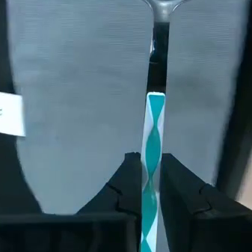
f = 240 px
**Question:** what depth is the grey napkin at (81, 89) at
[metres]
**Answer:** 0.14 m.

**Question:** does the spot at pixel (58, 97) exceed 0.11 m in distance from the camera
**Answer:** Yes.

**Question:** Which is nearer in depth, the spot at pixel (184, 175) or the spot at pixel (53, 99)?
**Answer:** The spot at pixel (184, 175).

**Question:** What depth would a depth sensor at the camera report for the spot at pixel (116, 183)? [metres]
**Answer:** 0.08 m.

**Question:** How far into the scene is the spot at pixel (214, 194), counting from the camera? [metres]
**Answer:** 0.07 m.

